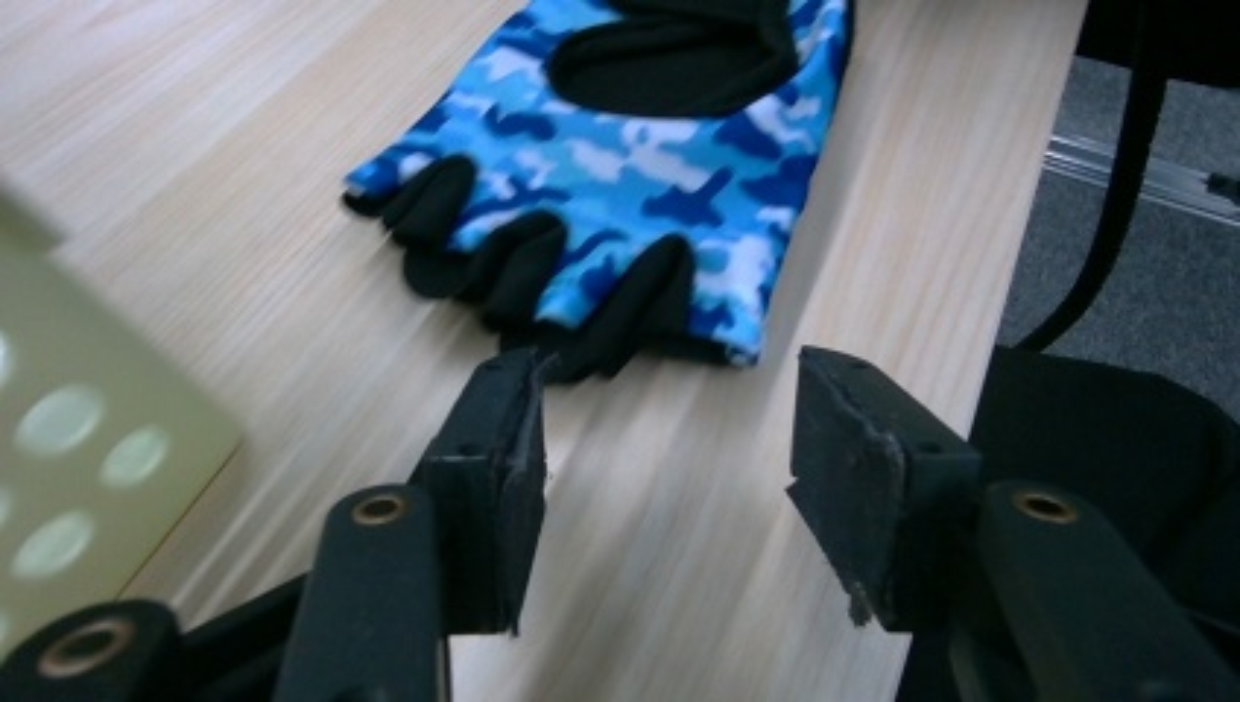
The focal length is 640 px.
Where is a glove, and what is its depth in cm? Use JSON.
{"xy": [586, 191], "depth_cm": 14.5}
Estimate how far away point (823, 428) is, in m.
0.087
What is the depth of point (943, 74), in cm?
17.7
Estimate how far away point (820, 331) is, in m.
0.137
